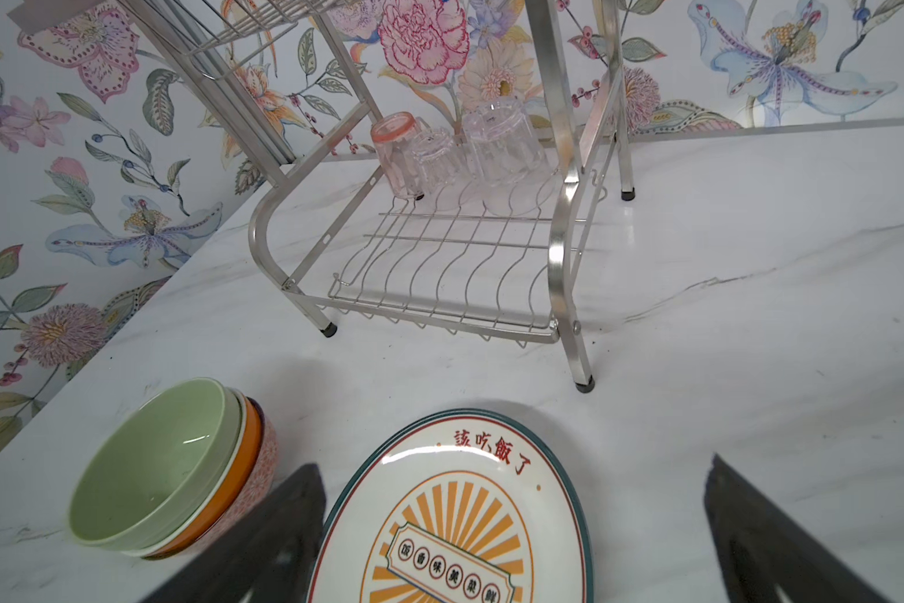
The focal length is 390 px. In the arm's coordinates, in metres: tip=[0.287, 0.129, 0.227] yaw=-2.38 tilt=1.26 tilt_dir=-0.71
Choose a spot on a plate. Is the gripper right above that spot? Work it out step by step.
Plate: pixel (457, 543)
Going straight down, the gripper lands at: (595, 590)
Offset right in the image ≈ -0.093 m
Offset up in the image ≈ 0.030 m
Image right, in the arm's axes = (cos(yaw), sin(yaw)) = (cos(-2.38), sin(-2.38)) = (-0.724, -0.690)
Image up, in the arm's axes = (-sin(yaw), cos(yaw)) = (0.690, -0.724)
Move = offset right × image right + offset up × image up = -0.093 × (-0.724, -0.690) + 0.030 × (0.690, -0.724) = (0.088, 0.042) m
New position = tip + move = (0.287, 0.129) + (0.088, 0.042) = (0.375, 0.171) m
Distance to move = √(0.088² + 0.042²) = 0.098 m
Lined up (within 0.02 m)? 0.098 ≥ 0.02, so no
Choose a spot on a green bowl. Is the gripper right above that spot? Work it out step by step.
Green bowl: pixel (152, 473)
Going straight down, the gripper lands at: (595, 590)
Offset right in the image ≈ -0.351 m
Offset up in the image ≈ 0.081 m
Image right, in the arm's axes = (cos(yaw), sin(yaw)) = (cos(-2.38), sin(-2.38)) = (-0.724, -0.690)
Image up, in the arm's axes = (-sin(yaw), cos(yaw)) = (0.690, -0.724)
Move = offset right × image right + offset up × image up = -0.351 × (-0.724, -0.690) + 0.081 × (0.690, -0.724) = (0.310, 0.184) m
New position = tip + move = (0.287, 0.129) + (0.310, 0.184) = (0.597, 0.313) m
Distance to move = √(0.310² + 0.184²) = 0.360 m
Lined up (within 0.02 m)? 0.360 ≥ 0.02, so no
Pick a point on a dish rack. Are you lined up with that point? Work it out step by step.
Dish rack: pixel (461, 268)
Going straight down, the gripper lands at: (595, 590)
Offset right in the image ≈ -0.116 m
Offset up in the image ≈ 0.294 m
Image right, in the arm's axes = (cos(yaw), sin(yaw)) = (cos(-2.38), sin(-2.38)) = (-0.724, -0.690)
Image up, in the arm's axes = (-sin(yaw), cos(yaw)) = (0.690, -0.724)
Move = offset right × image right + offset up × image up = -0.116 × (-0.724, -0.690) + 0.294 × (0.690, -0.724) = (0.287, -0.133) m
New position = tip + move = (0.287, 0.129) + (0.287, -0.133) = (0.574, -0.004) m
Distance to move = √(0.287² + (-0.133)²) = 0.316 m
Lined up (within 0.02 m)? 0.316 ≥ 0.02, so no
